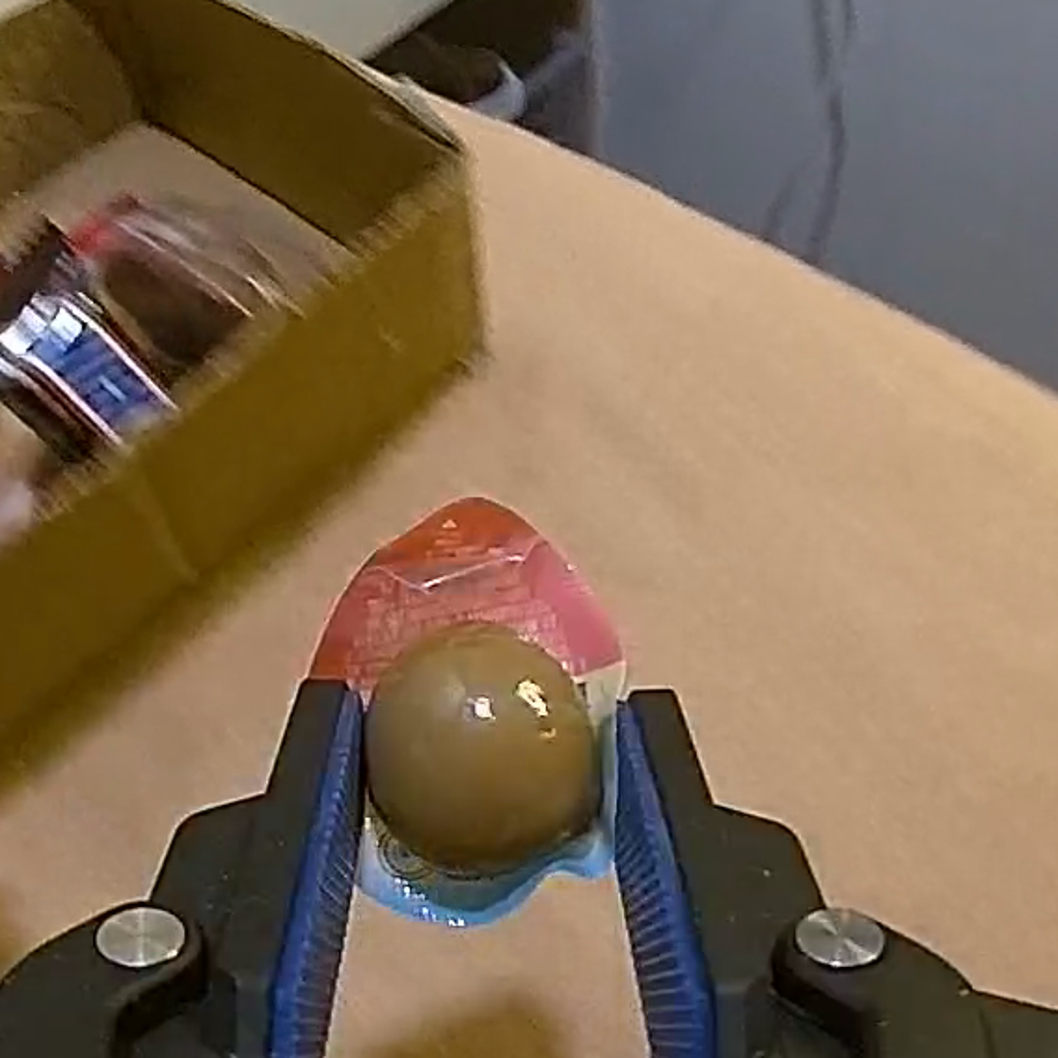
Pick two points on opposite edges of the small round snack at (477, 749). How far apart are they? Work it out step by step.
Actual size ≈ 2.5 cm
Opposite edges: (438, 632), (517, 869)
Size in pixels = √((517 - 438)² + (869 - 632)²) = 250 px
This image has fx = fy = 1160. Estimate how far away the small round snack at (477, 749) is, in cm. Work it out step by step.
Distance = focal length · actual size / size in pixels = 1160 · 2.5 / 250 = 11.6 cm
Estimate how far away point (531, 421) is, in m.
0.28
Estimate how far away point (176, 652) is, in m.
0.25
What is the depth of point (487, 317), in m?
0.31
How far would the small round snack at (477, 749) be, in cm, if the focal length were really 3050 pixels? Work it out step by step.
Distance = focal length · actual size / size in pixels = 3050 · 2.5 / 250 = 30.5 cm
